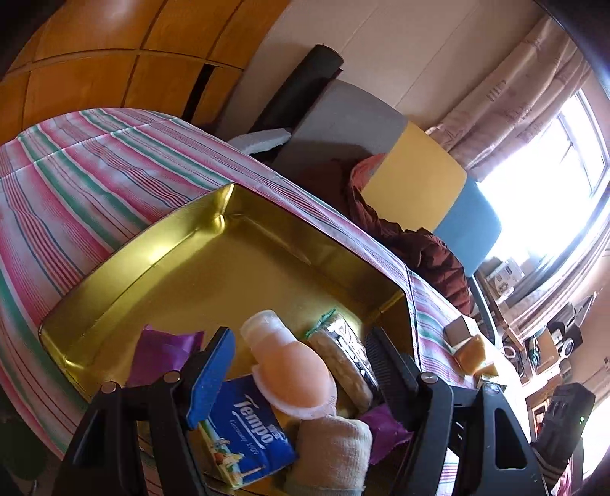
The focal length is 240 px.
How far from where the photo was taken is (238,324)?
205 millimetres

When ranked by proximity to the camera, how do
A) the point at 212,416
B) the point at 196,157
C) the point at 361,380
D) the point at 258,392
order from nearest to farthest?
the point at 212,416 < the point at 258,392 < the point at 361,380 < the point at 196,157

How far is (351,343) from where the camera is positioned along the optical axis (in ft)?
0.695

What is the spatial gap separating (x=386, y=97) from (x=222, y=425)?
131.5 centimetres

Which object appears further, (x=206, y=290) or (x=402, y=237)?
(x=402, y=237)

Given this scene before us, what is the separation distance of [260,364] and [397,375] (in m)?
0.103

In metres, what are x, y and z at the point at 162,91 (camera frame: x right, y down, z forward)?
(-0.511, -0.650, 0.576)

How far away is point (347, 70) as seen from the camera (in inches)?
33.48

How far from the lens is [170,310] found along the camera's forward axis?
17.7cm

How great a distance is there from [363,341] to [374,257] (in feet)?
0.669

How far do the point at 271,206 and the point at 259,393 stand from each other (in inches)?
8.57

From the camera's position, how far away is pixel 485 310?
31.77 inches

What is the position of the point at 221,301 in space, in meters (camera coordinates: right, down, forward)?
(-0.074, 0.034, 0.212)

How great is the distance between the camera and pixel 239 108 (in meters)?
1.068

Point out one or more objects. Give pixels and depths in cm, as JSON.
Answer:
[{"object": "Tempo pack", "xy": [244, 427], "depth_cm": 11.8}, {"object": "rolled sock", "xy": [332, 454], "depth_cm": 11.4}, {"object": "peach bottle", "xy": [294, 374], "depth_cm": 14.8}]

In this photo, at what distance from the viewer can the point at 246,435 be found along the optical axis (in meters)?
0.115

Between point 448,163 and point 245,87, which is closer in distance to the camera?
point 448,163

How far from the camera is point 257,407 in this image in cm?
13.2
